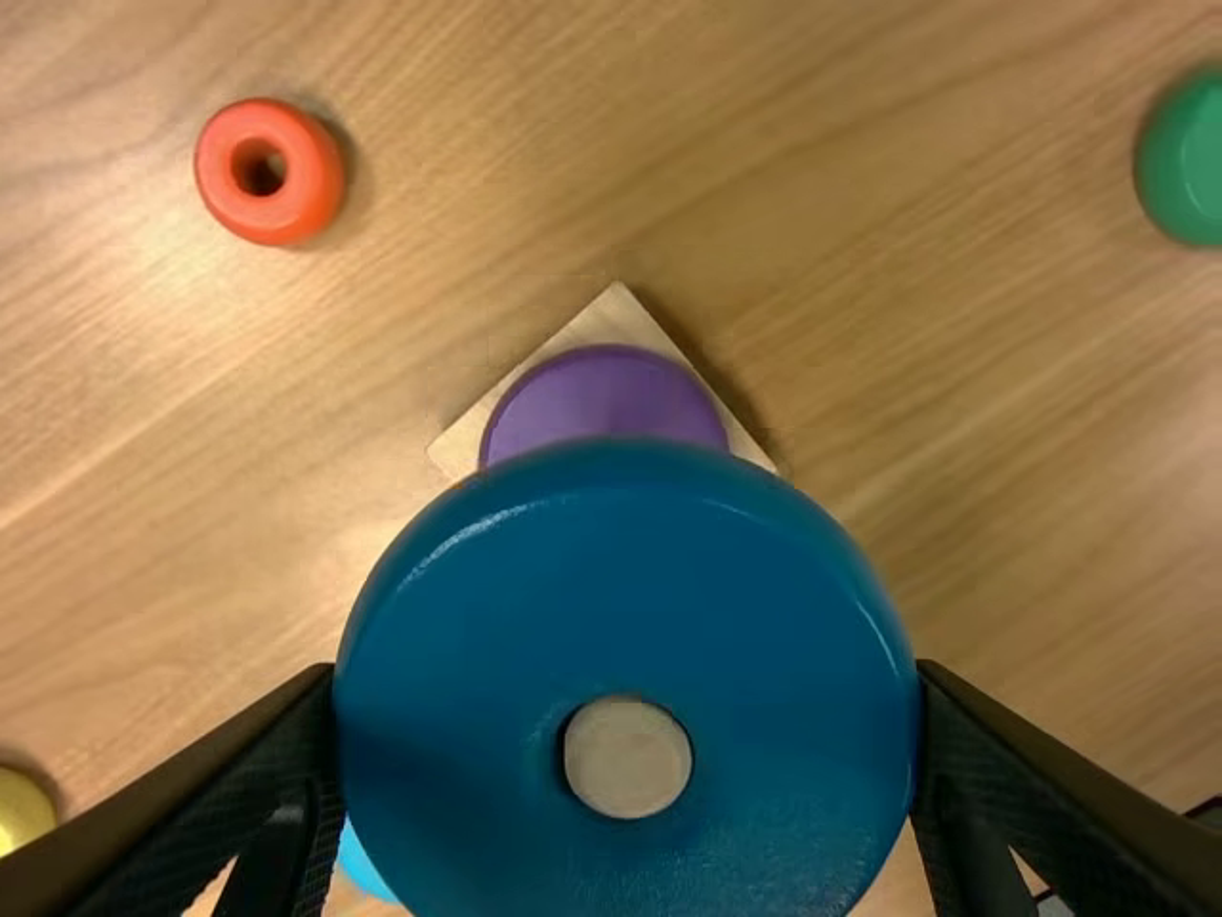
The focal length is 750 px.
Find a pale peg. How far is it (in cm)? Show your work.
Location: (627, 757)
Endpoints: (564, 757), (692, 757)
Span in the image = 692 − 564 = 128 px
Real span ≈ 1.4 cm
Distance = focal length × real span ÷ span in the image = 750 × 1.4 ÷ 128 = 8.2 cm
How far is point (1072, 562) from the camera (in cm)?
27.7
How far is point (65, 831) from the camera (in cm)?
5.9
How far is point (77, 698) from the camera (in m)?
0.272
